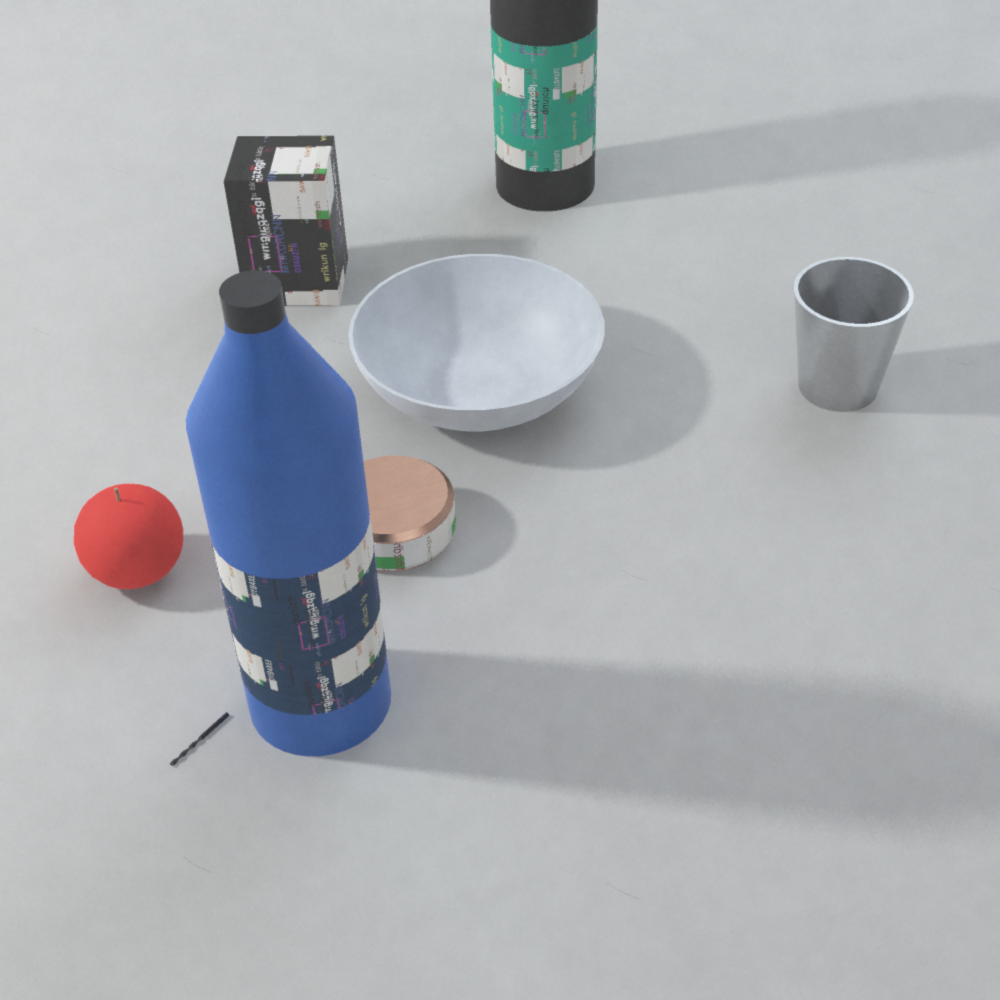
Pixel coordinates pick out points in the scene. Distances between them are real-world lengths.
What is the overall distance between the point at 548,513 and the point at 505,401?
0.120m

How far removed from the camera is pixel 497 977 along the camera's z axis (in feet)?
2.667

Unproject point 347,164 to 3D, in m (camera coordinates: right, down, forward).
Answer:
(-0.139, -0.306, 1.403)

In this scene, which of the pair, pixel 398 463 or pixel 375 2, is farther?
pixel 375 2

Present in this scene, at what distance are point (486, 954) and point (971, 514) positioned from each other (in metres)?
0.466

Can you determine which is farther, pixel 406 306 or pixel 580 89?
pixel 580 89

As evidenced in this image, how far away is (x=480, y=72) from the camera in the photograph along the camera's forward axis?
1520 mm

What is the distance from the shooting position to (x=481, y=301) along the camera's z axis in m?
1.203

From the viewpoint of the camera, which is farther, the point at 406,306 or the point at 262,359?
the point at 406,306

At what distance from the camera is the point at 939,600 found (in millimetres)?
997

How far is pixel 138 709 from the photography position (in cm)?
95.0

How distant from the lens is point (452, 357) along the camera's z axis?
1.188m

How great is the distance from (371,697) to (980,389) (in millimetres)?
535

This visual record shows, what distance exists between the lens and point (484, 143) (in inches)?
56.00

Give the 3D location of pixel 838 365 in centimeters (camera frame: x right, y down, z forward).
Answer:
(24.2, -9.6, 109.8)

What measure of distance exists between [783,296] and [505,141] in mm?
273

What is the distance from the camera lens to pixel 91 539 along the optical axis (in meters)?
0.983
